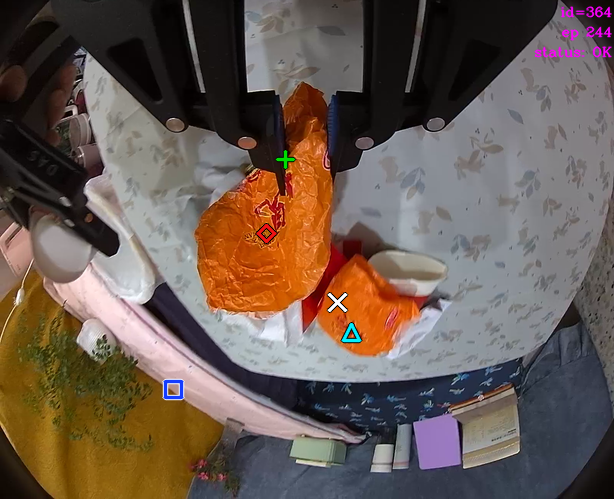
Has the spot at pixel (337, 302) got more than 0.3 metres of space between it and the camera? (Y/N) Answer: N
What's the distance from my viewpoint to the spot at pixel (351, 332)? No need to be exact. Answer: 0.20 metres
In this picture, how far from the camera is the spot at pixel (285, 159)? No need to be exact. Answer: 0.09 metres
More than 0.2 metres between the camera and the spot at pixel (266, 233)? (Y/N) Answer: N
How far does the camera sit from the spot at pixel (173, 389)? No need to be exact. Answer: 0.83 metres
